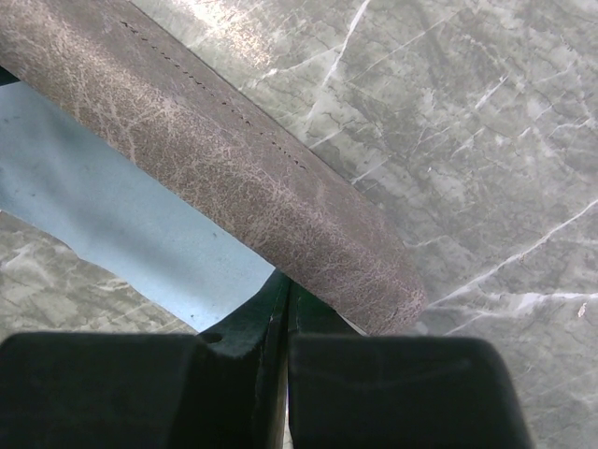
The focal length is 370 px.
Query: Which is the more faraway one, the point at (292, 328) or the point at (15, 296)?
Result: the point at (15, 296)
Query: Which of these is closer to the viewer: the point at (379, 91) or the point at (18, 34)?
Result: the point at (18, 34)
Query: what depth is the point at (192, 96) at
Result: ~8.8 centimeters
